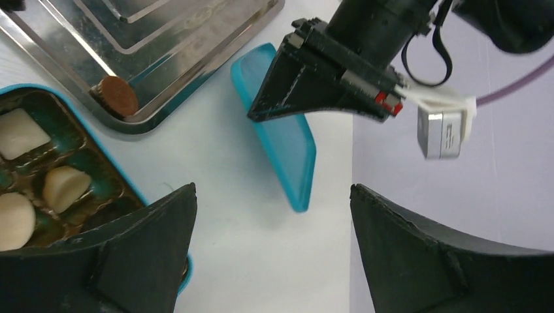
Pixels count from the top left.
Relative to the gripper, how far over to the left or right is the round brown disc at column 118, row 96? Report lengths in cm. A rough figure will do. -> left: 13
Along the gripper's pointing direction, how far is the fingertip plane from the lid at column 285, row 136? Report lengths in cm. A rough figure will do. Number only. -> 15
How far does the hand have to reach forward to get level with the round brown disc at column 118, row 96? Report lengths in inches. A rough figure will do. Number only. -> 4
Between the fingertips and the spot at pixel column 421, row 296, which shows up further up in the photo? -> the fingertips
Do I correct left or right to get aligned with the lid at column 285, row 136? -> right
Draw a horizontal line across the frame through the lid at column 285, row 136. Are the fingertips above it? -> no
